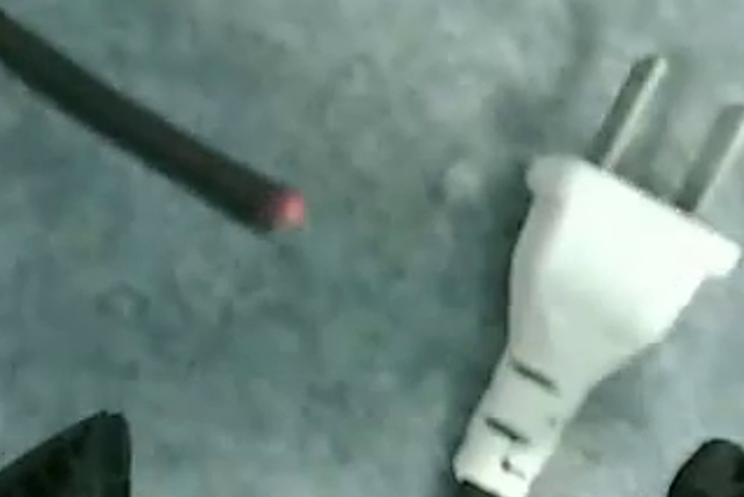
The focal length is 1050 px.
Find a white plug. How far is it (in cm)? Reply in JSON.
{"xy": [614, 260], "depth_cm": 12.7}
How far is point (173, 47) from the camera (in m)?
0.125
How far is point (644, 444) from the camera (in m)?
0.130
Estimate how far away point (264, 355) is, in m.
0.125
